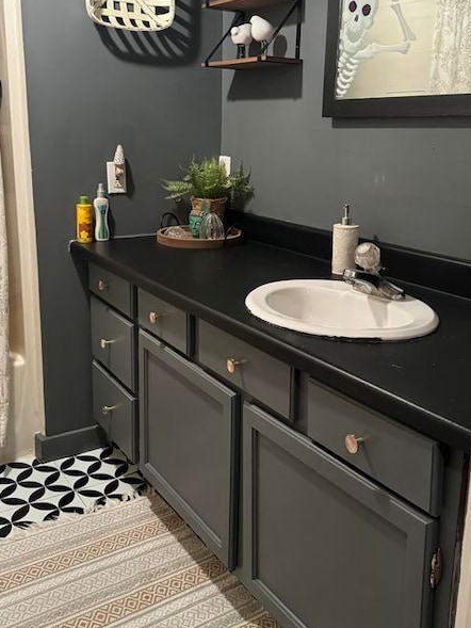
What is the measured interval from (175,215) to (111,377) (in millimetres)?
690

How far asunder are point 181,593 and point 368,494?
2.91 feet

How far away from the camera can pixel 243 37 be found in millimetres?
2147

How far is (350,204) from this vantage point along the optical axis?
1963 mm

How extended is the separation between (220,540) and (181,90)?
163 centimetres

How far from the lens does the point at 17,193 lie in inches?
90.0

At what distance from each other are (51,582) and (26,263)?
1.07 meters

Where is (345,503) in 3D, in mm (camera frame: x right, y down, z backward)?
(219, 374, -1296)

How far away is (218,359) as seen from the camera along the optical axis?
1624 mm

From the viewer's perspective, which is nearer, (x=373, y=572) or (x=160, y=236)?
(x=373, y=572)

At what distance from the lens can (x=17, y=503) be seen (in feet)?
7.44

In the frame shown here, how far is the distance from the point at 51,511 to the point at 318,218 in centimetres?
133

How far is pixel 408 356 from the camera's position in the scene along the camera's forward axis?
4.13 feet

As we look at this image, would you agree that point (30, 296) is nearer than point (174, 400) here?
No

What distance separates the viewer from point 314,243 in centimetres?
207

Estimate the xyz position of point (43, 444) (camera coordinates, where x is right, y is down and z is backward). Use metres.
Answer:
(-0.73, 0.49, -2.49)

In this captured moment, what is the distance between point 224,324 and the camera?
4.96 ft

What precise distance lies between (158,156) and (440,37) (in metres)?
1.20

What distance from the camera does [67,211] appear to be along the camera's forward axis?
234 centimetres

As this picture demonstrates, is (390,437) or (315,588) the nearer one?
(390,437)

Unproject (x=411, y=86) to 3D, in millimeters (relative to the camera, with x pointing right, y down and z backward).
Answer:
(478, -614, -1675)

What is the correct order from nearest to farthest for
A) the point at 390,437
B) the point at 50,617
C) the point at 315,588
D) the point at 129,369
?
the point at 390,437
the point at 315,588
the point at 50,617
the point at 129,369

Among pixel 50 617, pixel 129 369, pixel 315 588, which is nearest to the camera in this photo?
pixel 315 588
